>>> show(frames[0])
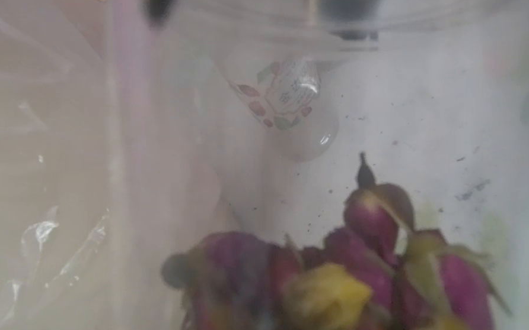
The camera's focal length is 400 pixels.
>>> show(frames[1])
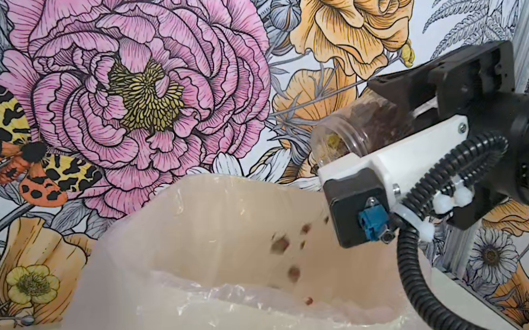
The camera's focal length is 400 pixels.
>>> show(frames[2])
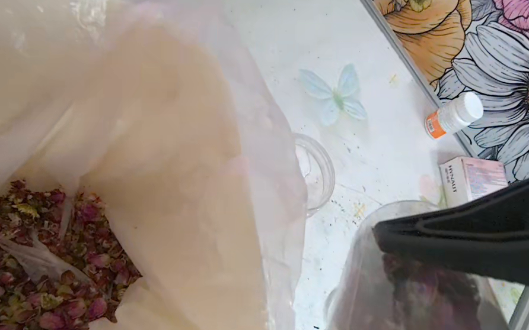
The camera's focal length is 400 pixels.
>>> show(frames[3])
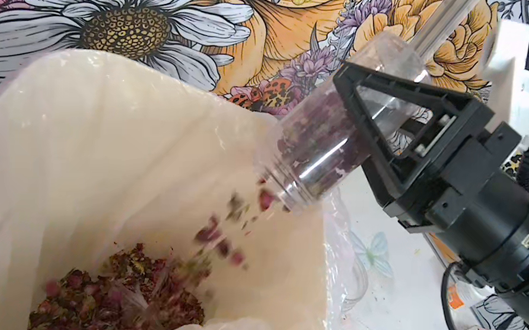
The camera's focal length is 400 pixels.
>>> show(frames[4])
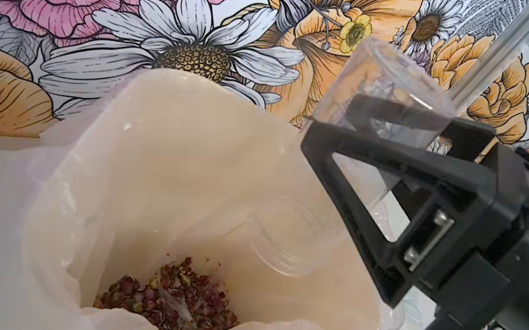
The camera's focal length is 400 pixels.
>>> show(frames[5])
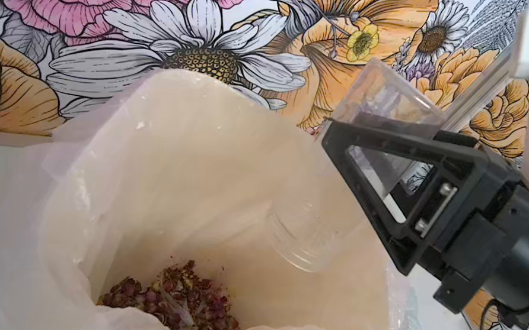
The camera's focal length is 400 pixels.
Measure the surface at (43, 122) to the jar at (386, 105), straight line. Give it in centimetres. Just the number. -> 48.8
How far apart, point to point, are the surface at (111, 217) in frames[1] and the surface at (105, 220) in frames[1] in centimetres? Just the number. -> 0.9
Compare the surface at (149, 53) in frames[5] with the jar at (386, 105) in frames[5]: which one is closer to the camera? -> jar at (386, 105) in frames[5]
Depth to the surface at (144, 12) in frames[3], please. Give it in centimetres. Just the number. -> 52.1
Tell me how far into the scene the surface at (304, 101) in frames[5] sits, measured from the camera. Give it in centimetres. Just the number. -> 68.6
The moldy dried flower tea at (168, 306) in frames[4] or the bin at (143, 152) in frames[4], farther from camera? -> moldy dried flower tea
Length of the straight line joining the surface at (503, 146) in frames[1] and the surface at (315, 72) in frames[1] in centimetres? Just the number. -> 46.9
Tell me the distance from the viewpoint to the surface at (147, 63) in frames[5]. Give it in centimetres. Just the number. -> 54.1
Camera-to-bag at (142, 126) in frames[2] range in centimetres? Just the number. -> 23.5
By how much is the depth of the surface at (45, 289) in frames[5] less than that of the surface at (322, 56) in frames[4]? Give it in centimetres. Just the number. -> 46.3
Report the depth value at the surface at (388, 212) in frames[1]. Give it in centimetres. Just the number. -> 20.8
